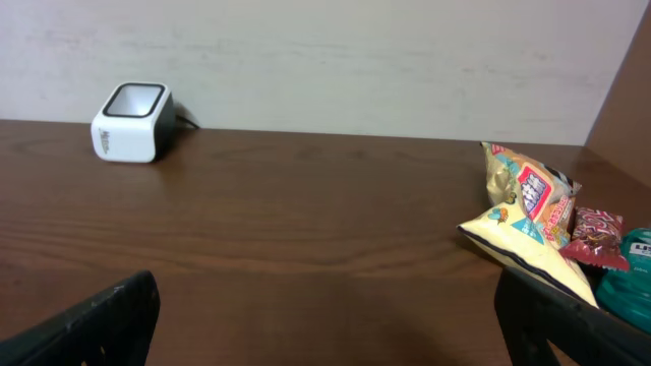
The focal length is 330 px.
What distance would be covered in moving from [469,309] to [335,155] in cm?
31.6

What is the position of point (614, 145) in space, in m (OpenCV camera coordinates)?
(0.507, -0.062, 0.567)

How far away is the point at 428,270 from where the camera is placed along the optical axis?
33.2cm

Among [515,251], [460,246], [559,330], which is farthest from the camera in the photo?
[460,246]

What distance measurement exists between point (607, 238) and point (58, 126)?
0.82m

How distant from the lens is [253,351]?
0.25m

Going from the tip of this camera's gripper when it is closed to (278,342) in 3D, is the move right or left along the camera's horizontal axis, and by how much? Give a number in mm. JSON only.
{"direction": "left", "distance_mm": 35}

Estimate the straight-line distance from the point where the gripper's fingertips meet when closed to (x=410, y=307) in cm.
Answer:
22.5

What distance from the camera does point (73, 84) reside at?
0.56m

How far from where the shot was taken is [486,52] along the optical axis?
550mm

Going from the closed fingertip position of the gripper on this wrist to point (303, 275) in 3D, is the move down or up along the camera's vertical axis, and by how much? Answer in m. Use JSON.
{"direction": "down", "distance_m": 0.055}

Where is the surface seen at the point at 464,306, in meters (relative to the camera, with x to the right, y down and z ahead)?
(0.128, 0.113, 0.295)

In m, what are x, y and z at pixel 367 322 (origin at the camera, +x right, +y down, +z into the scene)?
(0.038, 0.119, 0.277)

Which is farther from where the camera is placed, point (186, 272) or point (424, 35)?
point (424, 35)

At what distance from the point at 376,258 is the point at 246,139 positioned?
0.34 meters

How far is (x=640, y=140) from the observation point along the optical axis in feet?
1.72

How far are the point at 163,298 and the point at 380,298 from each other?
0.19 metres

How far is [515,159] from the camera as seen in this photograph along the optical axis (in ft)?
1.26

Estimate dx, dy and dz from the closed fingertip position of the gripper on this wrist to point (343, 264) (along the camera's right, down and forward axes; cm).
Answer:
(2.1, 4.9, 23.8)

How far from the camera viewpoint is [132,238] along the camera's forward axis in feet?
1.14

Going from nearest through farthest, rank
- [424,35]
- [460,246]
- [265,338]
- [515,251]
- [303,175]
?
[265,338]
[515,251]
[460,246]
[303,175]
[424,35]

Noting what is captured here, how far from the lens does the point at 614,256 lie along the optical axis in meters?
0.30

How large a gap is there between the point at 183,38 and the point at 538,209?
55.6 cm

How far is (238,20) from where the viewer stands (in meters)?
0.53

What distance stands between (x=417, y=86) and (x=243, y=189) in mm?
352

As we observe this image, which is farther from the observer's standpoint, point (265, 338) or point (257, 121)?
point (257, 121)

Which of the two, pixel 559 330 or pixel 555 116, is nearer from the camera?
pixel 559 330
